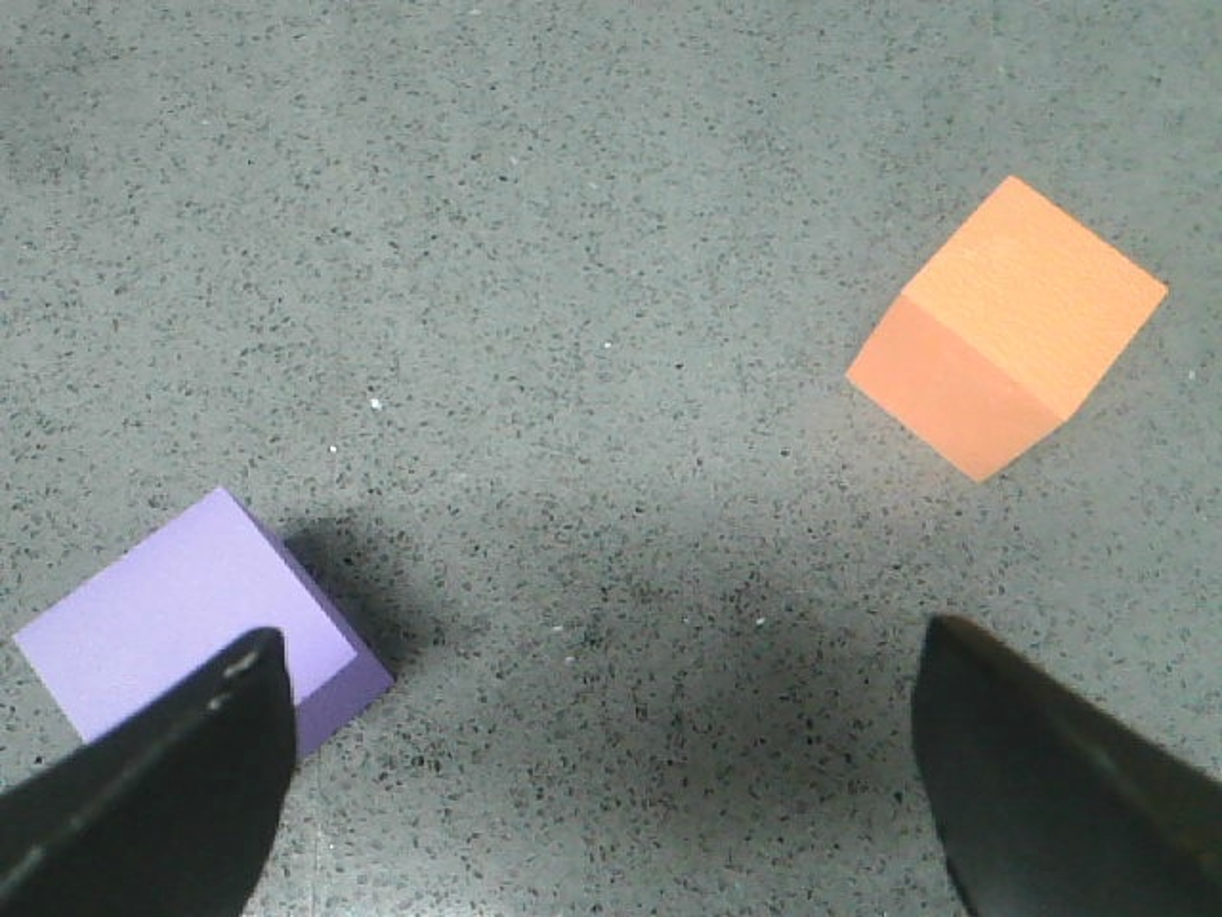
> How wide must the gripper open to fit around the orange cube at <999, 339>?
About 2.3 inches
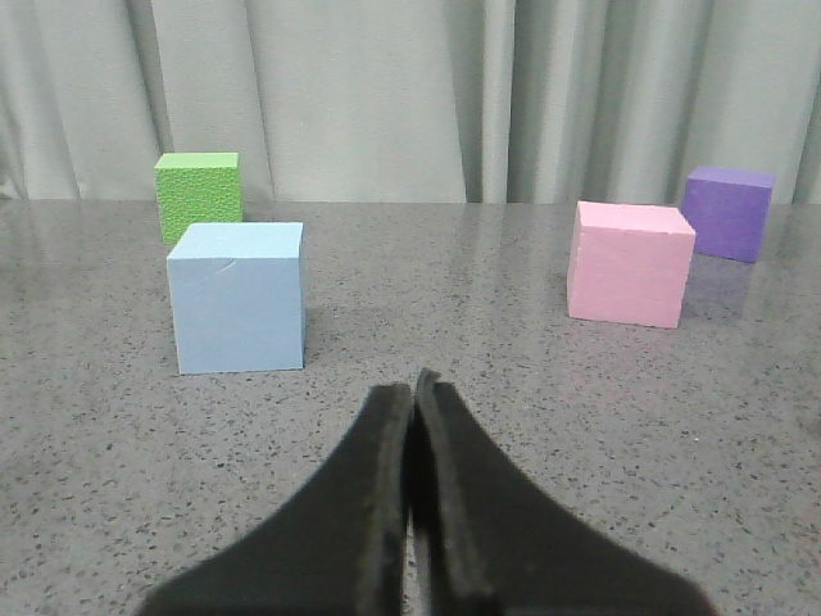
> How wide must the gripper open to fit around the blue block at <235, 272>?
About 2.4 inches
